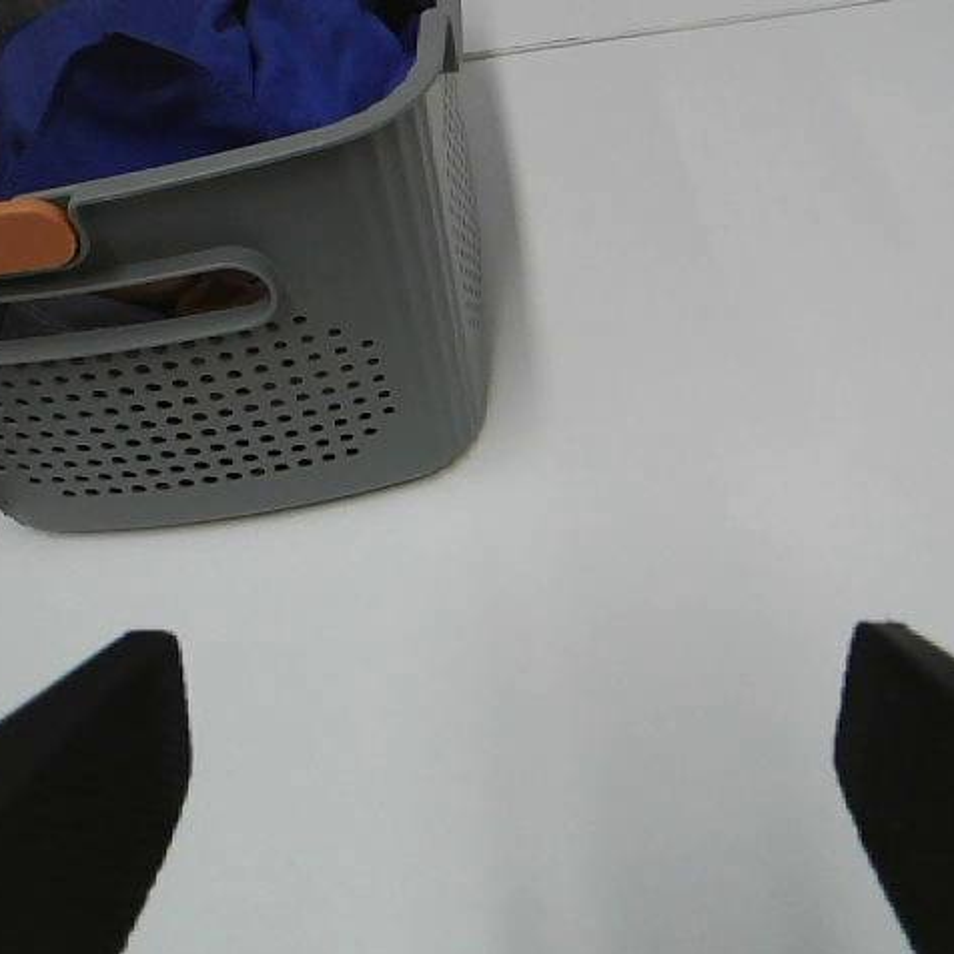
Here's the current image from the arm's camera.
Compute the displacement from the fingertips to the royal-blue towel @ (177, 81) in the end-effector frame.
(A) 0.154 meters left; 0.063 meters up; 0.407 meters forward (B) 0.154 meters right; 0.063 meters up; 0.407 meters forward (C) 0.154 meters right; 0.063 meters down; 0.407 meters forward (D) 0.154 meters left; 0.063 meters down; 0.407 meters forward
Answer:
A
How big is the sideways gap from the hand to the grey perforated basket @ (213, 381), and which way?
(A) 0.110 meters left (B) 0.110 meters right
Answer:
A
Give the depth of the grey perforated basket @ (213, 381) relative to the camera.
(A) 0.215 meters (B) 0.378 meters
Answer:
B
